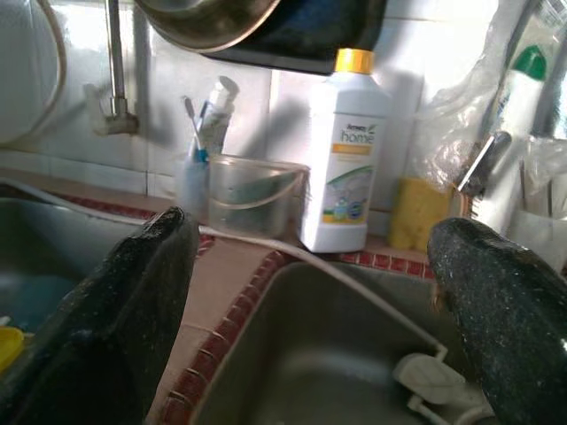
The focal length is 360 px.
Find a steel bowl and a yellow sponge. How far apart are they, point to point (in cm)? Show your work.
Steel bowl: at (199, 26), depth ≈ 41.3 cm
Yellow sponge: at (422, 207), depth ≈ 43.6 cm
Difference in the image plane ≈ 34.0 cm
Depth difference = 43.6 - 41.3 = 2.3 cm
Distance = √(difference in the image plane² + depth difference²) = √(34.0² + 2.3²) = 34.1 cm
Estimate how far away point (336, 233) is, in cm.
40.9
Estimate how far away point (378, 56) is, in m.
0.435
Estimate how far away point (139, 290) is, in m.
0.063
